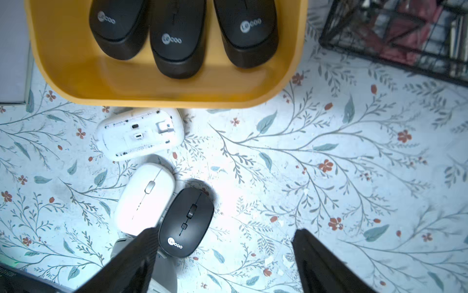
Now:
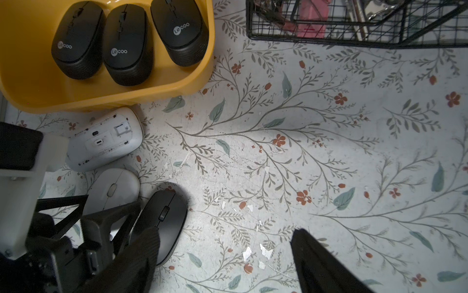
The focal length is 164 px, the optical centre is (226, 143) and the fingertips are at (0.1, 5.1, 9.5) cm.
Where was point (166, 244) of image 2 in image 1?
[193, 238]
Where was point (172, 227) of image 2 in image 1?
[200, 225]
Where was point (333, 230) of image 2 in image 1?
[356, 257]
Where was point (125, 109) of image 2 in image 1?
[169, 105]
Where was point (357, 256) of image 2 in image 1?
[372, 282]
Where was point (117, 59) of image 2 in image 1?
[168, 47]
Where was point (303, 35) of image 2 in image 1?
[386, 56]
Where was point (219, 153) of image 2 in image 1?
[260, 166]
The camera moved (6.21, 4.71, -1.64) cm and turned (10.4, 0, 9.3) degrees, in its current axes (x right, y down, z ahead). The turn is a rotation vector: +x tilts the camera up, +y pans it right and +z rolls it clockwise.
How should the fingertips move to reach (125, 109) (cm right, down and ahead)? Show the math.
Match in image 1: (169, 105)
Lens distortion: small
Without the rotation = (169, 105) rotated by (-10.4, 0, -9.3) degrees = (167, 145)
Parallax in x = 167 - 125 = 42 px
Pixels from centre = 167 - 226 = -59 px
Depth = (focal length * move right - pixels from centre * move ahead) / parallax = (164 * 6.21 - (-59) * (-1.64)) / 42 = (1018.44 - 96.76) / 42 = 921.68 / 42 = 21.9 cm
Right of the camera ~ -13.5 cm
Down from the camera ~ -4.3 cm
Offset = (right, down, depth) - fingertips = (-13.5, -4.3, 21.9) - (0.1, 5.1, 9.5) = (-13.6, -9.4, 12.4) cm
Between the fingers? no
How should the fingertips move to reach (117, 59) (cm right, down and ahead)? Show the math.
Match in image 1: (168, 47)
Lens distortion: small
Without the rotation = (168, 47) rotated by (-10.4, 0, -9.3) degrees = (161, 93)
Parallax in x = 161 - 117 = 44 px
Pixels from centre = 161 - 226 = -65 px
Depth = (focal length * move right - pixels from centre * move ahead) / parallax = (164 * 6.21 - (-65) * (-1.64)) / 44 = (1018.44 - 106.6) / 44 = 911.84 / 44 = 20.7 cm
Right of the camera ~ -13.8 cm
Down from the camera ~ -10.0 cm
Offset = (right, down, depth) - fingertips = (-13.8, -10.0, 20.7) - (0.1, 5.1, 9.5) = (-13.9, -15.1, 11.2) cm
Between the fingers? no
